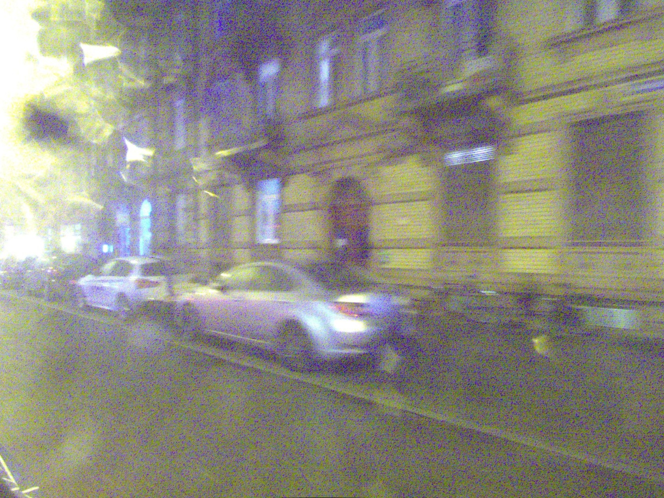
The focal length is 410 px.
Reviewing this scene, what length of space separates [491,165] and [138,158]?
16089mm

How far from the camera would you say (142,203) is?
18876 mm

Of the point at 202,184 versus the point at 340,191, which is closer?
the point at 340,191

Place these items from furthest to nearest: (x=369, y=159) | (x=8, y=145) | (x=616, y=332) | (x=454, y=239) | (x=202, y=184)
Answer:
1. (x=8, y=145)
2. (x=202, y=184)
3. (x=369, y=159)
4. (x=454, y=239)
5. (x=616, y=332)

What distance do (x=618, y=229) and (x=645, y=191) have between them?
0.71m

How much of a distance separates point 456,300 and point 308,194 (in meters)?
5.08

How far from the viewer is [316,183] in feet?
37.9

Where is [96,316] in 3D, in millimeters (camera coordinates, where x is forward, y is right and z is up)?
(9865, -5680, -1562)

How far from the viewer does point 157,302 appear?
8.97 meters

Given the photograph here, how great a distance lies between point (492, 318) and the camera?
818 centimetres

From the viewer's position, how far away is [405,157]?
974 cm

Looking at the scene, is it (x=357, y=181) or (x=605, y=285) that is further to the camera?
(x=357, y=181)

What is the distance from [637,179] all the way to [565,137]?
135 centimetres

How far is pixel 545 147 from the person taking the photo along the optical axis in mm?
7792

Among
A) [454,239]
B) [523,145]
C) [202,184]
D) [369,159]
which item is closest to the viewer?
[523,145]

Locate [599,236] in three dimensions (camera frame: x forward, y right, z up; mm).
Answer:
(7376, 4704, 215)

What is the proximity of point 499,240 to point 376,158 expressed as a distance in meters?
3.56

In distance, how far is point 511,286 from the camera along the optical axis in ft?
26.5

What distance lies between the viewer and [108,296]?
9.65 metres

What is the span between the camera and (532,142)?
26.1ft

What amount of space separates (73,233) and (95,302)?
19.7 m

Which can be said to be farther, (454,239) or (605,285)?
(454,239)

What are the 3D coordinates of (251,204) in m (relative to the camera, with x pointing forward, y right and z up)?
(13.47, -2.64, 1.41)
